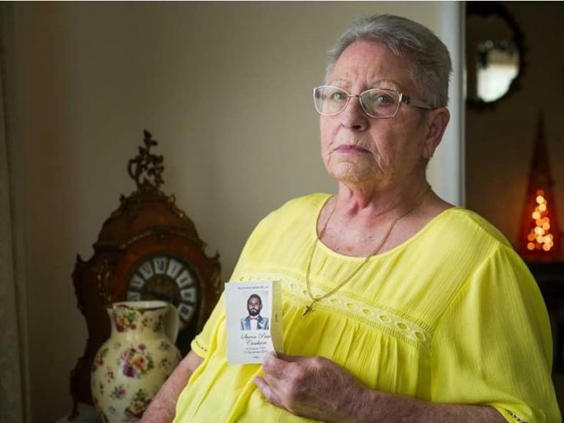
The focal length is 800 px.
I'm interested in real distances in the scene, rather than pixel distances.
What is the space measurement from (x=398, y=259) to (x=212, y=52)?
4.79 ft

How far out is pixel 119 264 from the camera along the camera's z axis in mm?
2272

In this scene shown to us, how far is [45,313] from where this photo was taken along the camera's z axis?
260 cm

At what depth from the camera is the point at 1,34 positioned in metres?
2.15

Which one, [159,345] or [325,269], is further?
[159,345]

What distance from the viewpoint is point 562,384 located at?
4998 mm

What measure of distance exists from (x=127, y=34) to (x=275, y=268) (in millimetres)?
1382

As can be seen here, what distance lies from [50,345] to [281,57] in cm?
121

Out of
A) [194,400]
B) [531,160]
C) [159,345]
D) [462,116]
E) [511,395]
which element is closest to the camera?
[511,395]

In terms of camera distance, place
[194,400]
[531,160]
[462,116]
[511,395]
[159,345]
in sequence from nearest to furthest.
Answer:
[511,395]
[194,400]
[159,345]
[462,116]
[531,160]

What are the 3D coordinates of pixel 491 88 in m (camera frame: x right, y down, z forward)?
(1.48, -0.87, 5.64)

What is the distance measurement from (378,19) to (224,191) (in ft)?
4.26

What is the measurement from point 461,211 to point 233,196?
1336 mm

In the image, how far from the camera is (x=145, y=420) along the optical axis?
1.63 m

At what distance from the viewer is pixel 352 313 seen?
1355 mm

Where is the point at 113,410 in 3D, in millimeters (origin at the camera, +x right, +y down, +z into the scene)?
(-420, 496, 1997)

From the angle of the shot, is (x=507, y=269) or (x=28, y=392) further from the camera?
(x=28, y=392)

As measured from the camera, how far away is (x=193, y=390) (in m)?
1.49

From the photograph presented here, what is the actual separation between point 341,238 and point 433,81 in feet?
1.09

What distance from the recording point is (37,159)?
2575mm

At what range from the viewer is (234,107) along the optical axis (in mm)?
2634

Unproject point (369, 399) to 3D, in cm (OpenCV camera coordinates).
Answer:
(14, 29, 124)
